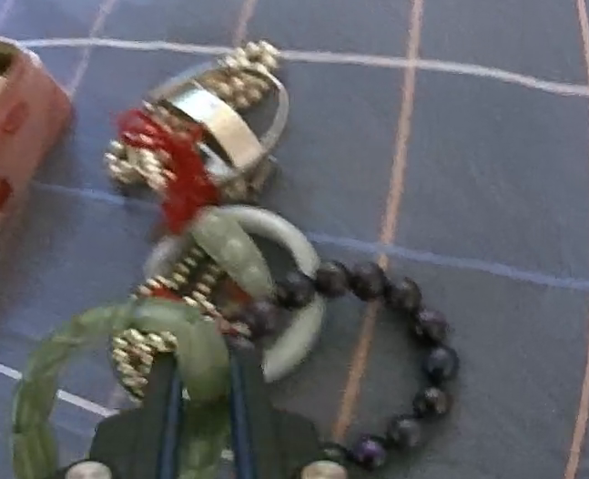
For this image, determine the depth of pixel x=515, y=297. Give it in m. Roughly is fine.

0.20

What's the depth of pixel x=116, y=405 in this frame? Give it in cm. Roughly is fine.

21

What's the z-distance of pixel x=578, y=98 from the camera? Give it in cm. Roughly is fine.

23

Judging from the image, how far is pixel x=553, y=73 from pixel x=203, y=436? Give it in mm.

223

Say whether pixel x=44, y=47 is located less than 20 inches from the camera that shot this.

yes

